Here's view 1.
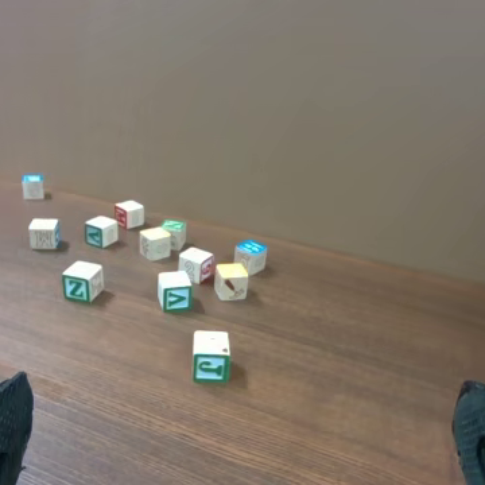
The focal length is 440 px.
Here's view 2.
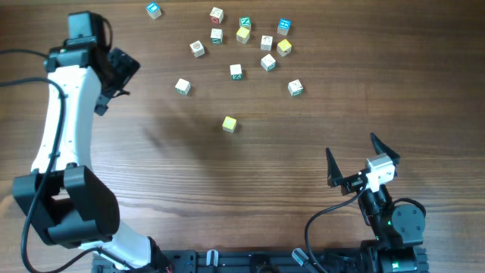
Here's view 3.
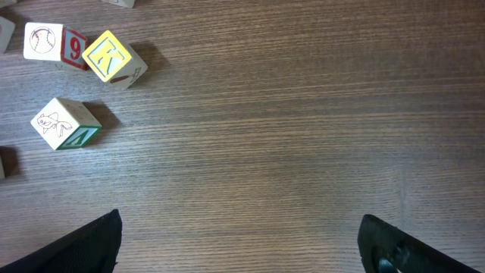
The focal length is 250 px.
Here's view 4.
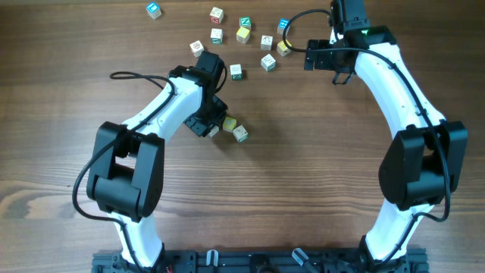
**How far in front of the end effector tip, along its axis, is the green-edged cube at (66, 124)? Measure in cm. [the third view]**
10.3 centimeters

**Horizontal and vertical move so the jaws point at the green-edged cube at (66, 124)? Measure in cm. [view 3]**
Left: 13.6 centimeters, up: 0.1 centimeters

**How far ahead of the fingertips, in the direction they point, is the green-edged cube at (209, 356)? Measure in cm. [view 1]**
21.0 centimeters

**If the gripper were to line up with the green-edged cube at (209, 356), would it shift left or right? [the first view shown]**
Left

